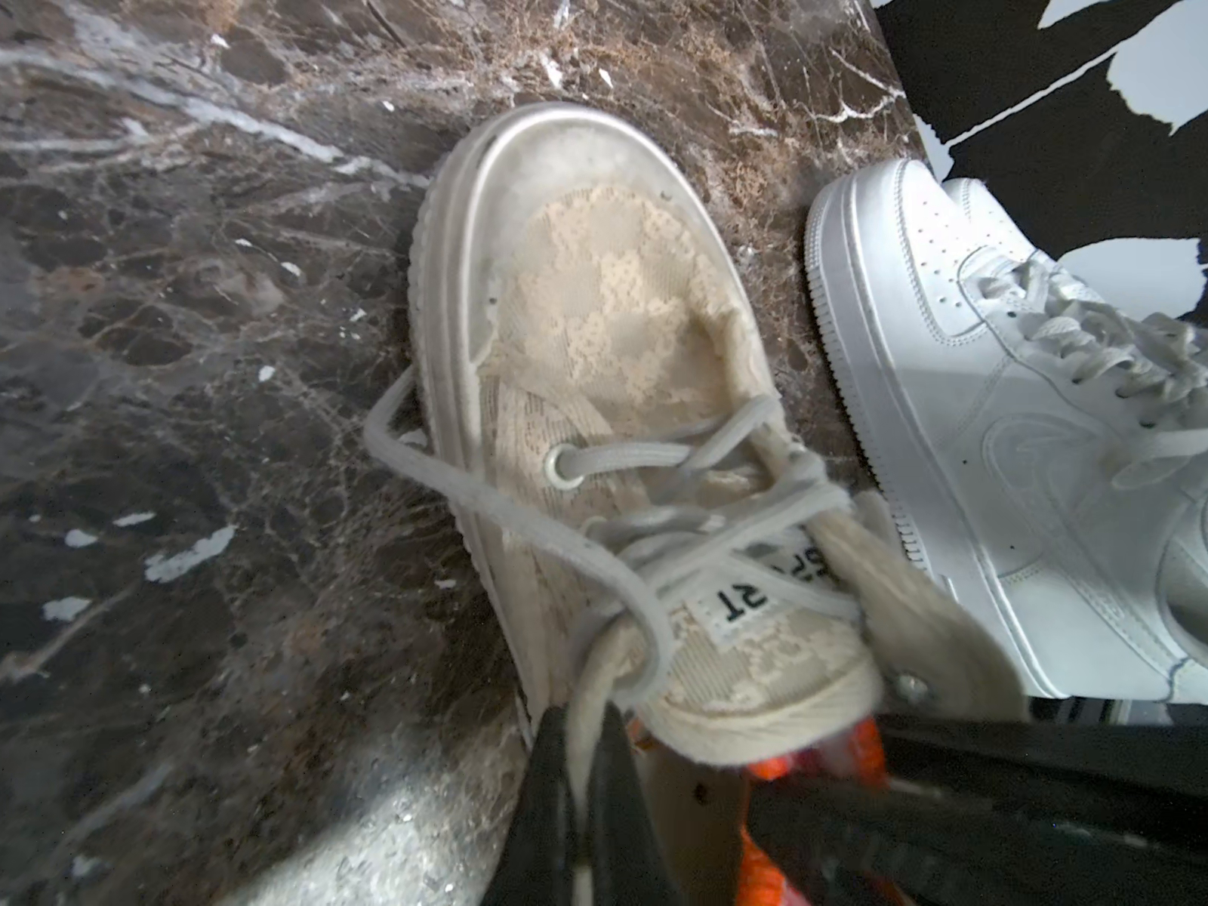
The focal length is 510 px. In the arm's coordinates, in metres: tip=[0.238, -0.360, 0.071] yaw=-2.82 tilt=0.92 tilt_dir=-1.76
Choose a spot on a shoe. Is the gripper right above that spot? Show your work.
Shoe: pixel (611, 328)
Where the gripper would land: (456, 687)
Offset right in the image ≈ 0.014 m
Offset up in the image ≈ 0.084 m
Image right, in the arm's axes = (cos(yaw), sin(yaw)) = (cos(-2.82), sin(-2.82)) = (-0.949, -0.316)
Image up, in the arm's axes = (-sin(yaw), cos(yaw)) = (0.316, -0.949)
Move = offset right × image right + offset up × image up = 0.014 × (-0.949, -0.316) + 0.084 × (0.316, -0.949) = (0.013, -0.084) m
Target = tip + move = (0.238, -0.360) + (0.013, -0.084) = (0.251, -0.444) m
Length of the move = √(0.013² + (-0.084)²) = 0.085 m
Lined up (within 0.02 m)? 0.085 ≥ 0.02, so no
